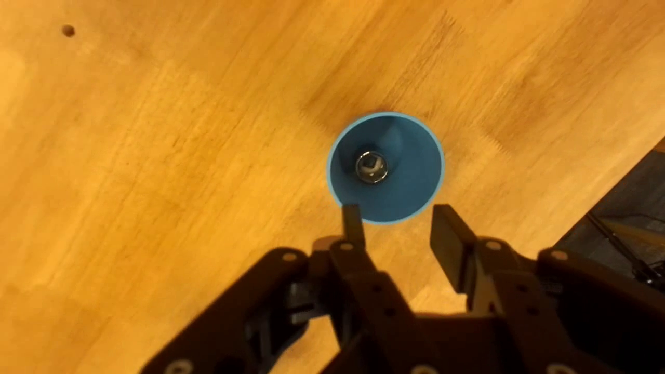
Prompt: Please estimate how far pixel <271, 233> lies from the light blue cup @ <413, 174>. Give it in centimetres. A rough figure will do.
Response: 14 cm

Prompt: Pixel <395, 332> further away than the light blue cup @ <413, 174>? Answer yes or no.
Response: No

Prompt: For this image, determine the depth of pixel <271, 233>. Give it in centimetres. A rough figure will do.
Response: 36 cm

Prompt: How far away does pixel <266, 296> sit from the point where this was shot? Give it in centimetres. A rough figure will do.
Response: 10 cm

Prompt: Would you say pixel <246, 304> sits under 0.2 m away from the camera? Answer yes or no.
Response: Yes

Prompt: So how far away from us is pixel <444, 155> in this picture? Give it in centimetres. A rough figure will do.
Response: 33 cm

